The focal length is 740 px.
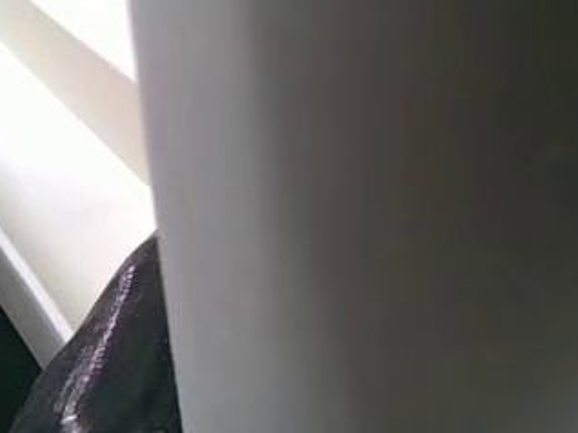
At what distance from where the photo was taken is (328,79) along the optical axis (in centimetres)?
4.7

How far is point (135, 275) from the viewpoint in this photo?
6.9 centimetres

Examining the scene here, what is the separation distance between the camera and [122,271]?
0.239 feet

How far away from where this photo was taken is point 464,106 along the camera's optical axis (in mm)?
46

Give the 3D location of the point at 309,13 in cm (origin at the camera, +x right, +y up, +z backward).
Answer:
(0.1, 1.3, -4.4)

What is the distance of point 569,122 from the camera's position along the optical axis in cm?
4.5

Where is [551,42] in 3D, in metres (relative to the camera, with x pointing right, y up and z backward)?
(0.016, 0.010, -0.043)

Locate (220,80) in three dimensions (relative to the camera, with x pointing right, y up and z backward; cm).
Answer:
(-0.5, 1.0, -5.1)

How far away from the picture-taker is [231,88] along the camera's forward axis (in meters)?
0.051

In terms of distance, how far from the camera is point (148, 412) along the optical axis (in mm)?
60

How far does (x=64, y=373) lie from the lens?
0.062m

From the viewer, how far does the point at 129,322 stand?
6.4 cm
